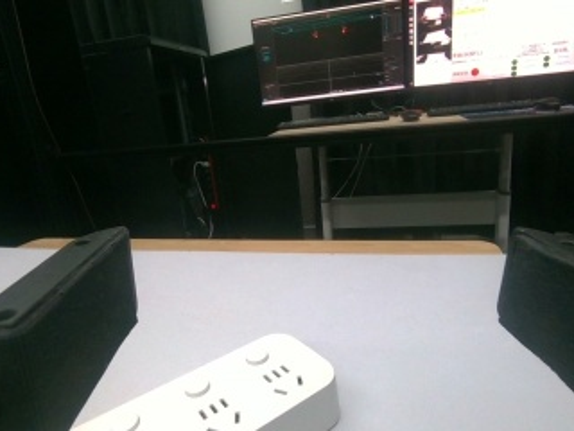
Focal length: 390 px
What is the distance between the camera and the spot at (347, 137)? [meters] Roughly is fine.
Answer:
1.25 m
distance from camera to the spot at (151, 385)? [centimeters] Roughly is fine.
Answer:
28 cm
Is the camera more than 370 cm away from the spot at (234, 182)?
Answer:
No
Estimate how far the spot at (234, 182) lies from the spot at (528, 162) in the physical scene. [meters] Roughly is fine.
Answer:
1.65 m
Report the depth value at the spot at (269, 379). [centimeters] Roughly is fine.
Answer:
23 cm
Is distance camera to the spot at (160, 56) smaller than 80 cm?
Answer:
No
